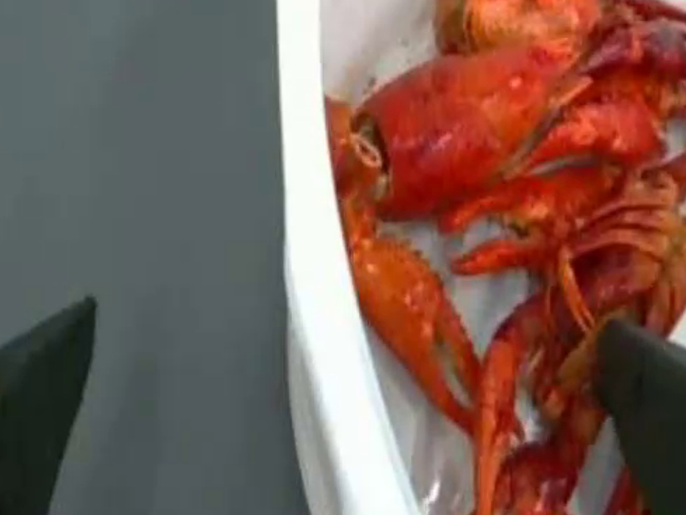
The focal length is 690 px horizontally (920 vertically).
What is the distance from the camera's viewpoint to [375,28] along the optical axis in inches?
6.96

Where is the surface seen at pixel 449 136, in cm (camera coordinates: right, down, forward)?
(2.5, -2.1, 16.7)

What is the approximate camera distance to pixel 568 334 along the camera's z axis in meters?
0.157

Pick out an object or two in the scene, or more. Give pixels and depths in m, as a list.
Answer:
- dark grey mat [110,118]: 0.181 m

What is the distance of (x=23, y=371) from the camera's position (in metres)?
0.099

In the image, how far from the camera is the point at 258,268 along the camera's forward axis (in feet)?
0.588

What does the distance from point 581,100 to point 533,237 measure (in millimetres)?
30

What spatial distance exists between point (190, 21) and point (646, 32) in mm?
123

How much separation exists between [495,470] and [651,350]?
4.1cm

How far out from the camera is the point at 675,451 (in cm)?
11.2

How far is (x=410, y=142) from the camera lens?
0.542ft

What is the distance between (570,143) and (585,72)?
0.016 metres

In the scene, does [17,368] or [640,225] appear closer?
[17,368]

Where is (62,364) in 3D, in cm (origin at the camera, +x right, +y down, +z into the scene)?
(-4.9, 1.4, 11.5)

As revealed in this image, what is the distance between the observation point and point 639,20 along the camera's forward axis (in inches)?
7.57

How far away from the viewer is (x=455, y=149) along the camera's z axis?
6.55 inches

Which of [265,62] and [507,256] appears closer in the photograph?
[507,256]

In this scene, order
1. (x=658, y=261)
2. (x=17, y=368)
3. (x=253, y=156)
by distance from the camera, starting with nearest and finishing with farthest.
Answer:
1. (x=17, y=368)
2. (x=658, y=261)
3. (x=253, y=156)
